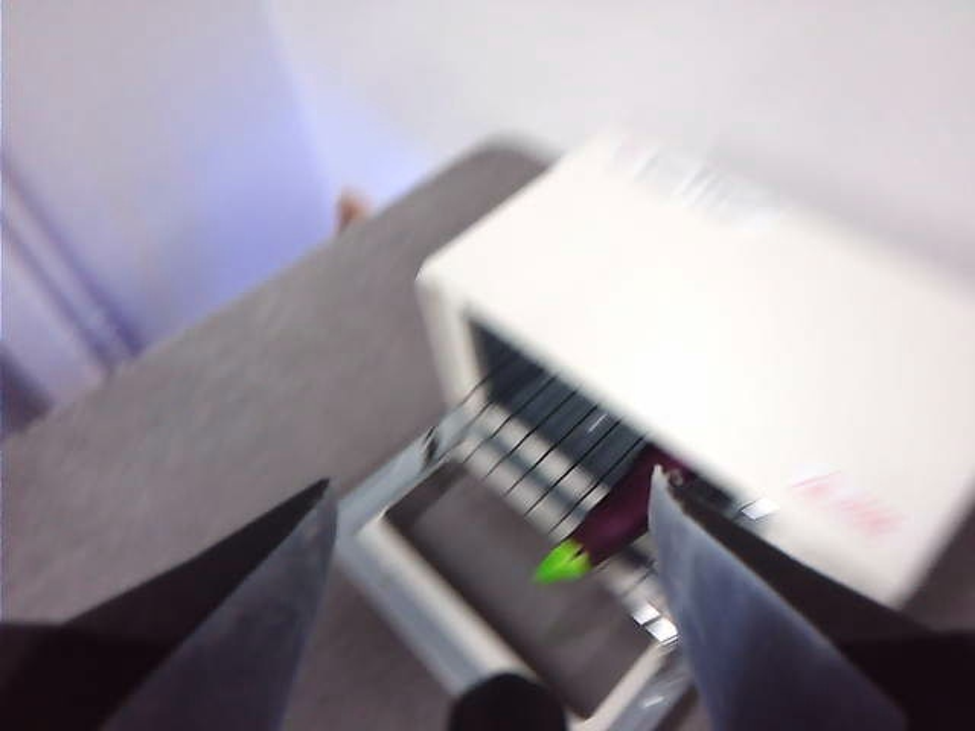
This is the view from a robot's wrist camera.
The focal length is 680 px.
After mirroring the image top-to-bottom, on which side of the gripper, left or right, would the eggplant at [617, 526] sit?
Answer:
right
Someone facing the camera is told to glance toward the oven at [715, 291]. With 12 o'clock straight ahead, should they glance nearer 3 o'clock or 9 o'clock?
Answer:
9 o'clock
